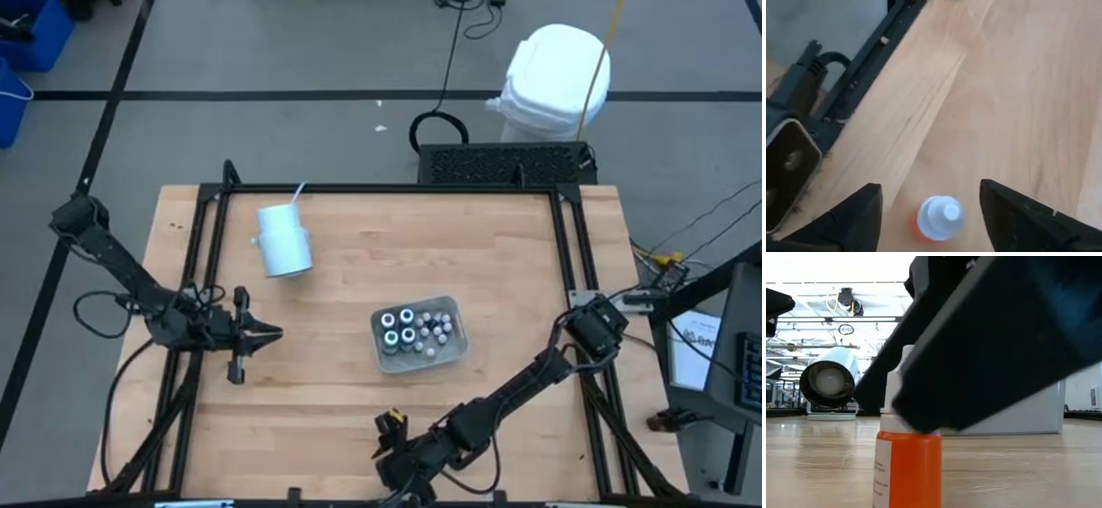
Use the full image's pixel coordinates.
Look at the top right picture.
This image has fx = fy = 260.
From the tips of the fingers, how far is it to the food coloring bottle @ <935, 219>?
1.9 centimeters
